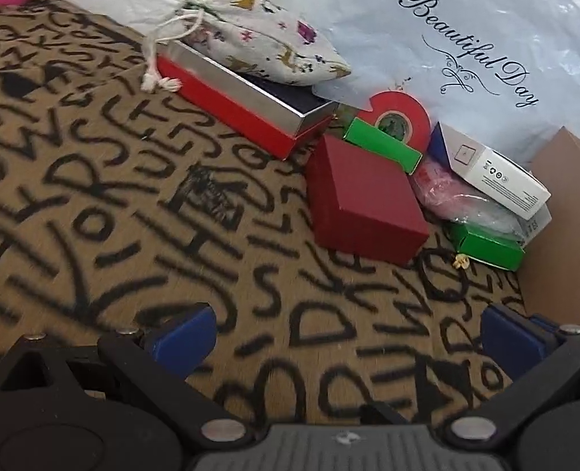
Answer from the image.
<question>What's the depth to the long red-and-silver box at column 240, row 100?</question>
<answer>around 30.0 centimetres</answer>
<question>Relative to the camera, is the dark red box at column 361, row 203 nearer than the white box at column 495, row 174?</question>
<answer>yep</answer>
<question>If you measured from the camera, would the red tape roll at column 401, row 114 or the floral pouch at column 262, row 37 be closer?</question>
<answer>the floral pouch</answer>
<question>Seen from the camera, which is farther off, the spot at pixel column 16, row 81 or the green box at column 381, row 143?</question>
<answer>the green box at column 381, row 143</answer>
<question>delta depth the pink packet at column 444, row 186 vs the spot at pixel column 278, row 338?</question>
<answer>around 11.0 centimetres</answer>
